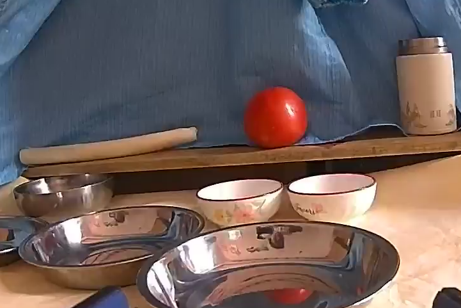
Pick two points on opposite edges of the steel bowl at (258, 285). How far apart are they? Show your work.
True span: about 14.7 cm
Edge pixels: (139, 291), (392, 278)
Span in pixels = sqrt((392 - 139)^2 + (291 - 278)^2) = 253 px
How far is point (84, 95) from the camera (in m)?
0.58
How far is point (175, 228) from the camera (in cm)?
40.0
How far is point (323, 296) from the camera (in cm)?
28.2
